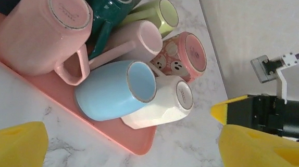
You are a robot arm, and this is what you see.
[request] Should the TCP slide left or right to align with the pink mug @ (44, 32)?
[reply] The pink mug @ (44, 32)? left.
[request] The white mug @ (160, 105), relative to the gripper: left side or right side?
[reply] That's right.
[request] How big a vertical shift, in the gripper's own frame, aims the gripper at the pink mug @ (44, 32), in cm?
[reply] 0.9 centimetres up in the wrist view.
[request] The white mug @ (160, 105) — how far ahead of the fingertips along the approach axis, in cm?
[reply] Close to 16.6 centimetres.
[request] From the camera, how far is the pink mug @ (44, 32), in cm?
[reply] Estimated at 19.3 centimetres.
